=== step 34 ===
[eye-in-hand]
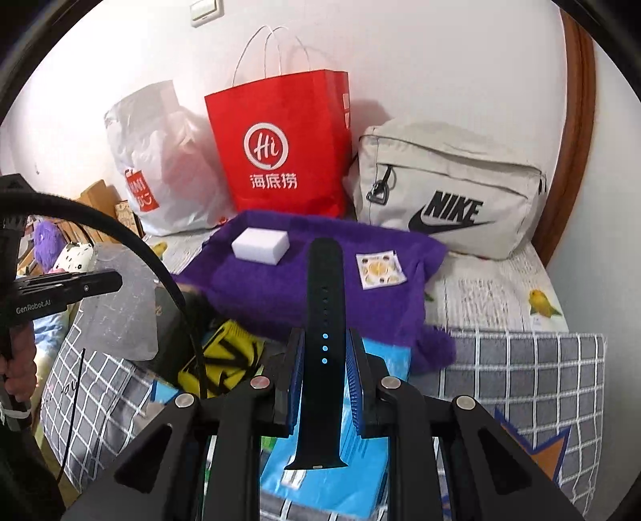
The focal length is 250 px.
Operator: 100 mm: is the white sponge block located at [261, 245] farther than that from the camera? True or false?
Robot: True.
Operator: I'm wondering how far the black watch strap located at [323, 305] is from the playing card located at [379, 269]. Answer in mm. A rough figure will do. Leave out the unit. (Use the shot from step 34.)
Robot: 238
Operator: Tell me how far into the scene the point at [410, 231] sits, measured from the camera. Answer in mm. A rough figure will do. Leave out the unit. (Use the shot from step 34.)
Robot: 365
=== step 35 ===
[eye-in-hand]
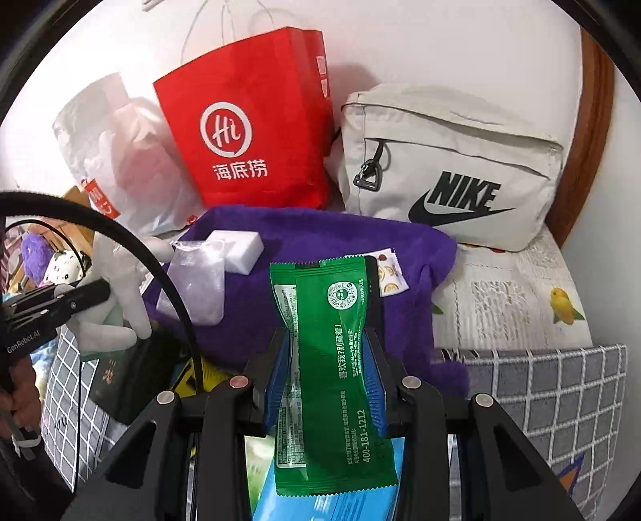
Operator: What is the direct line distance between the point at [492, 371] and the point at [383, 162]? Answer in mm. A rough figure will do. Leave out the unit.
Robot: 258
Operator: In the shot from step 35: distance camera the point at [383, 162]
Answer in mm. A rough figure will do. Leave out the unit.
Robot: 267
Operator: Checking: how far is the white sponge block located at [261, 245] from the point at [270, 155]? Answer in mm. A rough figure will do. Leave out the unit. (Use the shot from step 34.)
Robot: 154
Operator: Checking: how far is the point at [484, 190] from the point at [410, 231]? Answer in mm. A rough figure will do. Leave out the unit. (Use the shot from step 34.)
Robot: 141
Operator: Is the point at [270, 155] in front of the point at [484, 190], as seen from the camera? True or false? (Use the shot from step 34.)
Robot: False.
